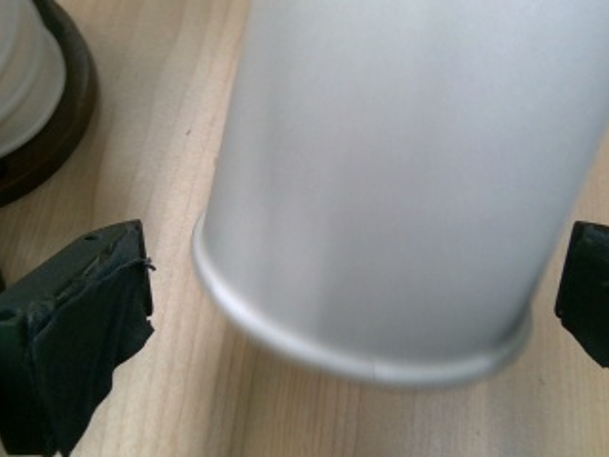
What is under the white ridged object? A dark round base
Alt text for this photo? Robot gripper near a silver cylinder
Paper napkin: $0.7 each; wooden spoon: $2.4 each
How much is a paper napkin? $0.7 each
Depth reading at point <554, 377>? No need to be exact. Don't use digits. Sixteen centimetres.
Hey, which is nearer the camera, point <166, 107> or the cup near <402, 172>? The cup near <402, 172>.
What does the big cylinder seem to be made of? It seems to be made of silvery metal.
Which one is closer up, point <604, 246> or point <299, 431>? Point <604, 246>.
